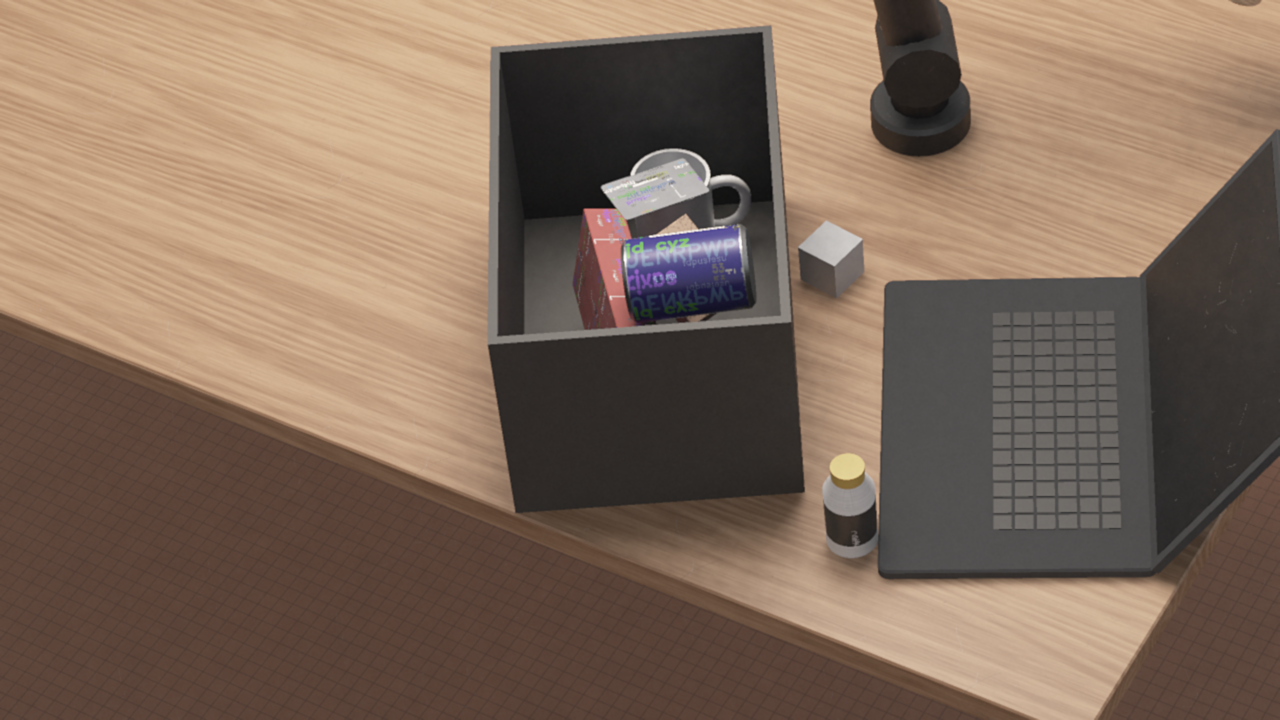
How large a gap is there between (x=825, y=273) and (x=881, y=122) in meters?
0.203

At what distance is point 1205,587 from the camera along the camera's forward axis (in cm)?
446.9

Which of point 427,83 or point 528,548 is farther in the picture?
point 528,548

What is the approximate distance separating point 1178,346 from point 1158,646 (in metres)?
1.073

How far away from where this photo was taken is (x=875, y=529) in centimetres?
333.9

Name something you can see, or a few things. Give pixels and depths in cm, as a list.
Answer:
- can (688, 273): 329.4 cm
- laptop (1084, 404): 342.9 cm

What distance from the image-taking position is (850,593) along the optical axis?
3318mm

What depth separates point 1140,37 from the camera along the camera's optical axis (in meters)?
3.776

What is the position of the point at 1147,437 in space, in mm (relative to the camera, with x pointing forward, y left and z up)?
(3395, -452, -69)

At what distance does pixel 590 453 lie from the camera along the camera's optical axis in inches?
132.26

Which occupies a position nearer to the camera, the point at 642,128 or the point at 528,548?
the point at 642,128

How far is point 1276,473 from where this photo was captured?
15.027 ft

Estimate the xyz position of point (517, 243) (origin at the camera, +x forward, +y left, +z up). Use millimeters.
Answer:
(3560, 114, 109)

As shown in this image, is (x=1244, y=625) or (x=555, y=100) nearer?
(x=555, y=100)

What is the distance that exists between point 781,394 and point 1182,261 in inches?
16.46

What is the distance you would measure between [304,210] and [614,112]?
0.344 metres

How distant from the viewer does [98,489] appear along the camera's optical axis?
4726 mm

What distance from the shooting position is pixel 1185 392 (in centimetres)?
335.9
